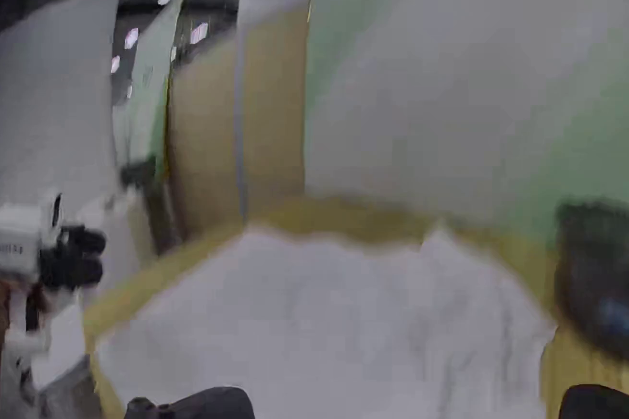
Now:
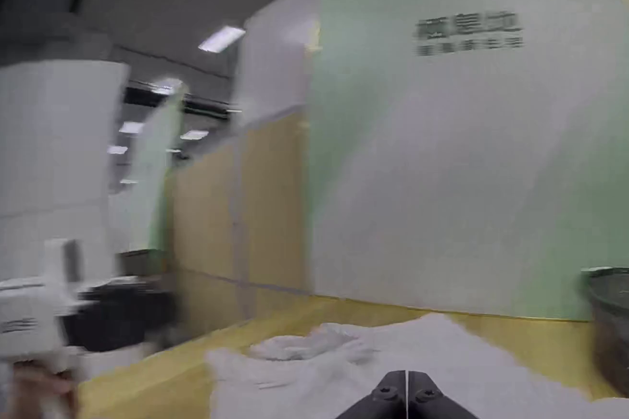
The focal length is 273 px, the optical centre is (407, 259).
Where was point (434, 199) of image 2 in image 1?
[434, 103]
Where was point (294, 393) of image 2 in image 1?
[277, 284]
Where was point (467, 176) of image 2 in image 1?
[470, 84]
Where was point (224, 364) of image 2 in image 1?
[219, 258]
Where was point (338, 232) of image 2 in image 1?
[336, 128]
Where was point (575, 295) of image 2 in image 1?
[556, 224]
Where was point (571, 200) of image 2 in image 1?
[575, 128]
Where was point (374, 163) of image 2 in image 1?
[377, 62]
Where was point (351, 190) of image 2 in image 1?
[351, 87]
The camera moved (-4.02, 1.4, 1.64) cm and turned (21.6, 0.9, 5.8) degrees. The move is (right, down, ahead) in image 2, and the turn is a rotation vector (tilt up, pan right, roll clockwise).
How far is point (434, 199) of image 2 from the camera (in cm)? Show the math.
Match in image 1: (434, 103)
Lens distortion: too large to triangulate
Estimated depth ≈ 69.8 cm
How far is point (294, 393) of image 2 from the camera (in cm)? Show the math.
Match in image 1: (277, 284)
Lens distortion: too large to triangulate
Estimated depth ≈ 35.5 cm
